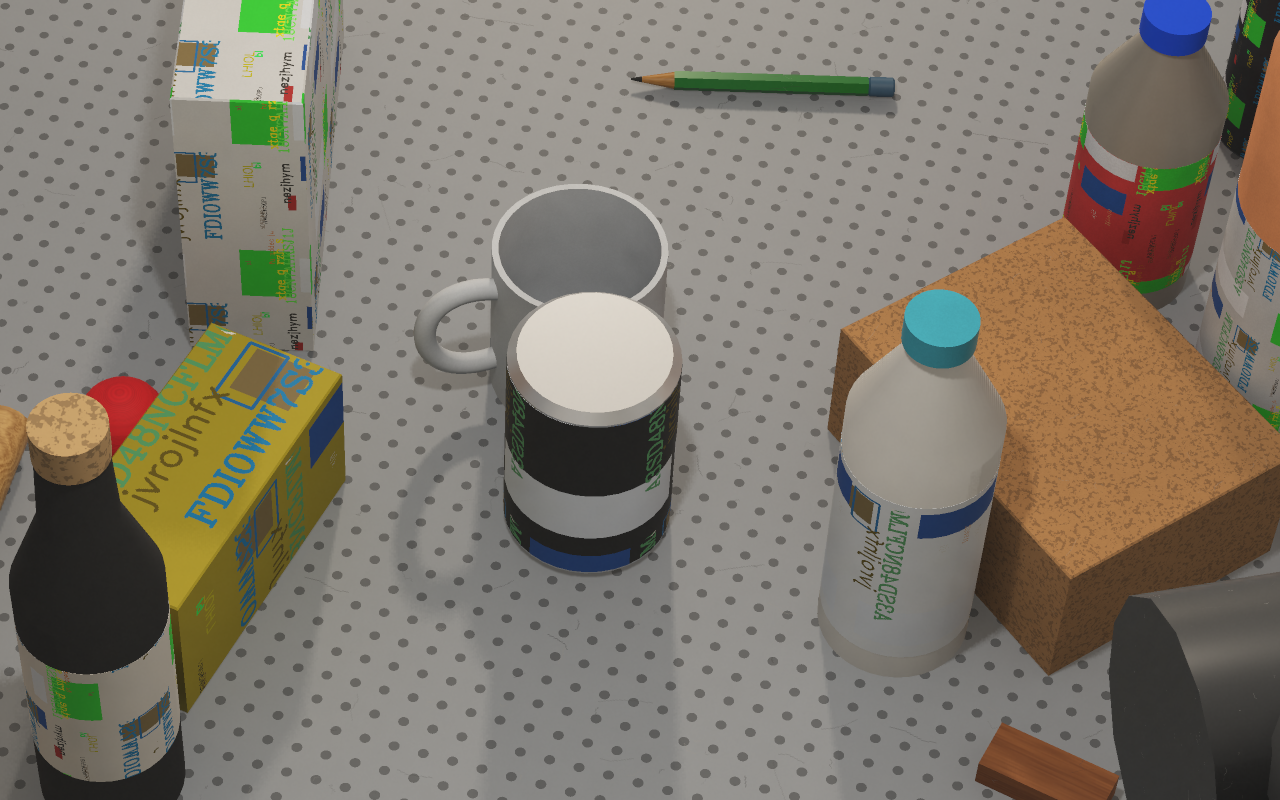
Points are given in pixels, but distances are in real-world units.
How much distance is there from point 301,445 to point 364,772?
14.1 centimetres

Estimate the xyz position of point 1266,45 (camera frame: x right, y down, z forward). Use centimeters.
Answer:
(29.5, -16.7, 165.3)

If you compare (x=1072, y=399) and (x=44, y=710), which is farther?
(x=1072, y=399)

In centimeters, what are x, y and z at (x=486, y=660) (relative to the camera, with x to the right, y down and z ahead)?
(-6.6, 11.2, 150.7)

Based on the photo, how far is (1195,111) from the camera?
5.106ft

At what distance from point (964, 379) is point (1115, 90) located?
23.0 centimetres

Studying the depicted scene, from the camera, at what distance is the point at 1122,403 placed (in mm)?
1521

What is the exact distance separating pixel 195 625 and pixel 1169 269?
49.0 centimetres

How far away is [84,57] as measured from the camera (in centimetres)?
172.6

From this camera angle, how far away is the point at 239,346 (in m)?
1.515

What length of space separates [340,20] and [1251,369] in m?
0.483

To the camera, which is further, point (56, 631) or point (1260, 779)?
point (56, 631)

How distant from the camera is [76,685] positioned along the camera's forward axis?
4.462ft

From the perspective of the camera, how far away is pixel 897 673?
150.8 centimetres

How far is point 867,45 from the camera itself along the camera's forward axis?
5.758ft

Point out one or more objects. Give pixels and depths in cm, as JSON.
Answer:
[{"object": "pencil", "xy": [773, 83], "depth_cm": 172.4}]

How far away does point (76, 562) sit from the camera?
1318 millimetres

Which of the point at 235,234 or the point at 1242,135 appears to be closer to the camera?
the point at 235,234
